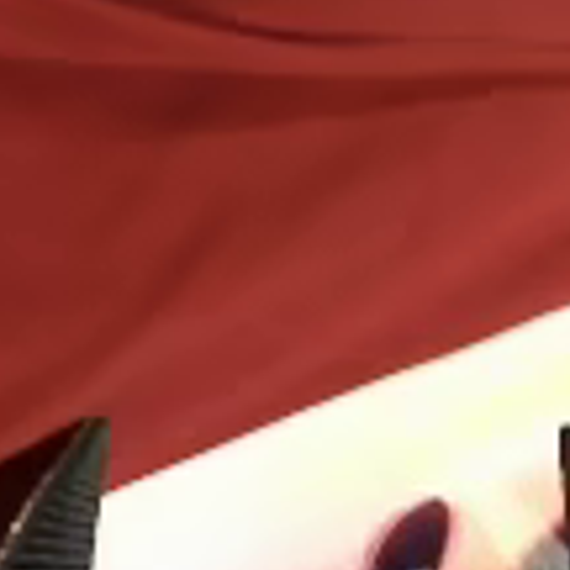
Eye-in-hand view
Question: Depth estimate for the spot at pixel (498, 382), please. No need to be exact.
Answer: 43 cm

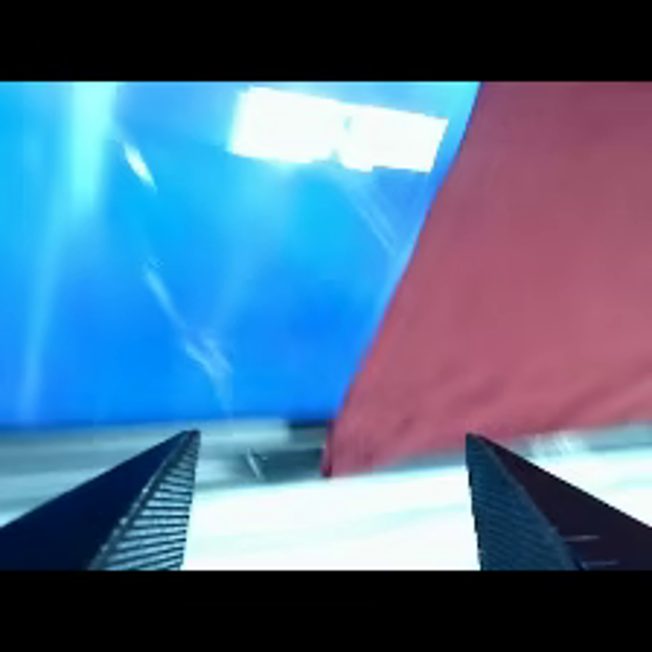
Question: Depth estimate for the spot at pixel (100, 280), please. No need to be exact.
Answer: 23 cm

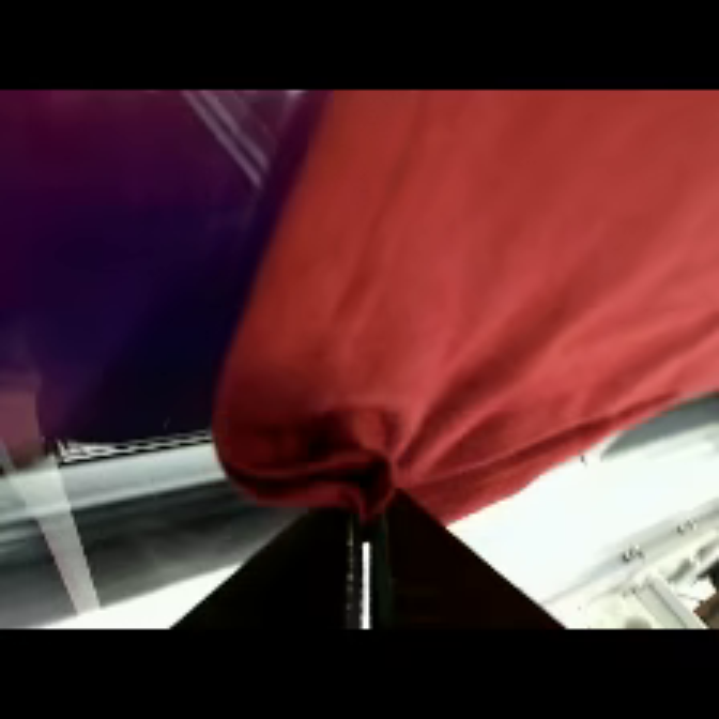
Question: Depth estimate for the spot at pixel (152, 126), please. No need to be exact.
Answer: 9 cm

